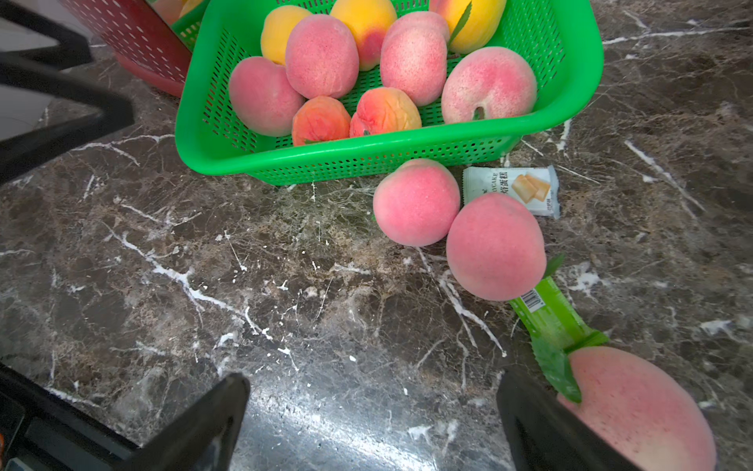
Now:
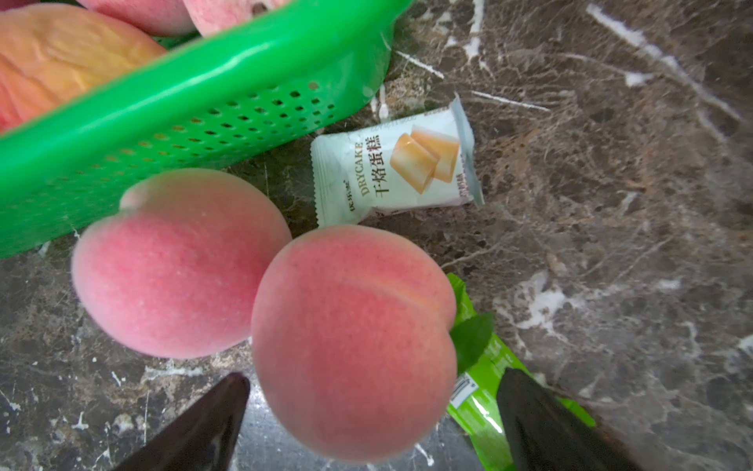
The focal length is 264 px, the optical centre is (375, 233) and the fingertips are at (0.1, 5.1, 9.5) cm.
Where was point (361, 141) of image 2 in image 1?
[497, 173]
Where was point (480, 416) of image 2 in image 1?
[544, 321]
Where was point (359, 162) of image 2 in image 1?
[494, 182]
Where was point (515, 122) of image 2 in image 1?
[580, 185]
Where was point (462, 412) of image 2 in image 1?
[534, 315]
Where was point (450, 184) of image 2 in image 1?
[542, 202]
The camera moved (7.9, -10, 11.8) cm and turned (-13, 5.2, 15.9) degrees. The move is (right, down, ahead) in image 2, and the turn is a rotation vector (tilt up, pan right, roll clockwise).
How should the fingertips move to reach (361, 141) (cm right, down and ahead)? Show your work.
Same point in image 1: (497, 173)
Lens distortion: small
Without the rotation = (497, 173) rotated by (13, -5.2, -15.9) degrees = (449, 79)
Parallax in x = 449 - 361 = 88 px
Pixels from centre = 449 - 375 = 74 px
Depth = (focal length · move right - pixels from centre · move ahead) / parallax = (264 · 7.9 - 74 · 11.8) / 88 = (2085.6 - 873.2) / 88 = 1212.4 / 88 = 13.8 cm
Right of the camera ≈ -0.7 cm
Down from the camera ≈ -4.5 cm
Offset = (right, down, depth) - fingertips = (-0.7, -4.5, 13.8) - (0.1, 5.1, 9.5) = (-0.8, -9.6, 4.3) cm
Between the fingers? no
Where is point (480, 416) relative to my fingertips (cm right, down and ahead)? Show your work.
Same point in image 1: (544, 321)
Lens distortion: small
Without the rotation = (544, 321) rotated by (13, -5.2, -15.9) degrees = (516, 214)
Parallax in y = 214 - 416 = -202 px
Pixels from centre = 214 - 233 = -19 px
Depth = (focal length · move down - pixels from centre · move ahead) / parallax = (264 · (-10) - (-19) · 11.8) / (-202) = (-2640 - (-224.2)) / (-202) = -2415.8 / (-202) = 12.0 cm
Right of the camera ≈ 4.8 cm
Down from the camera ≈ 7.8 cm
Offset = (right, down, depth) - fingertips = (4.8, 7.8, 12.0) - (0.1, 5.1, 9.5) = (4.7, 2.7, 2.5) cm
Between the fingers? no
